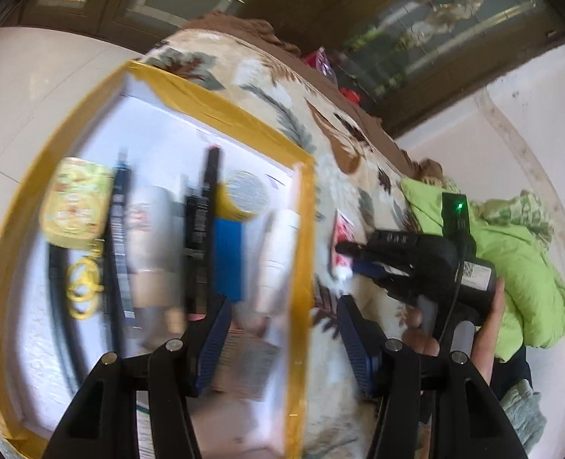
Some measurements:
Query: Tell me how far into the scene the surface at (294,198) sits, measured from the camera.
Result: Somewhere near 256 millimeters.
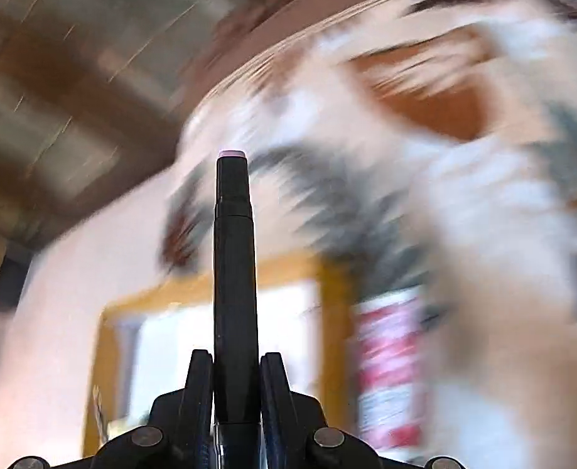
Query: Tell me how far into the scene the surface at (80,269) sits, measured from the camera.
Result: Somewhere near 1633 millimeters.
